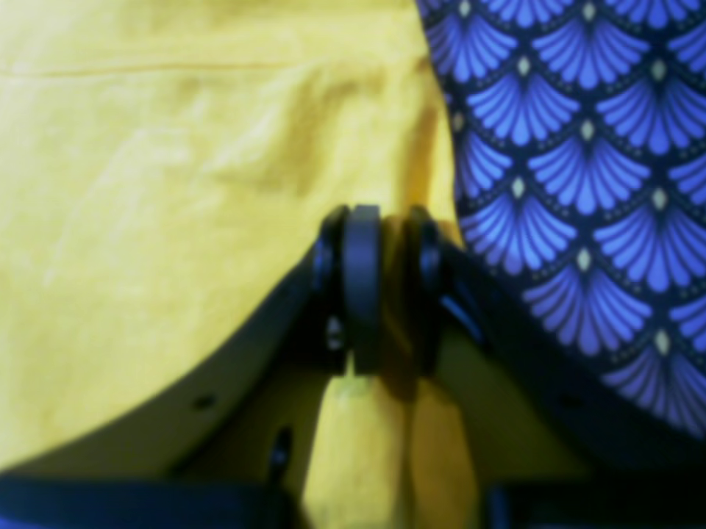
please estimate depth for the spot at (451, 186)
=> 116 mm.
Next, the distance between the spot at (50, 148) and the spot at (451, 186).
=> 124 mm.
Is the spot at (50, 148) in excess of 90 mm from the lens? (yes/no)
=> Yes.
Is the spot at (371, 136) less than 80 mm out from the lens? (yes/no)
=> No.
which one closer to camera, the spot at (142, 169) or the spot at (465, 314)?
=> The spot at (465, 314).
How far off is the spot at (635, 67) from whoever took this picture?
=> 109 mm.
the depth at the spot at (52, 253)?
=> 128 mm.
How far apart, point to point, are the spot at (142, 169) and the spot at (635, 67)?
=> 148 mm.
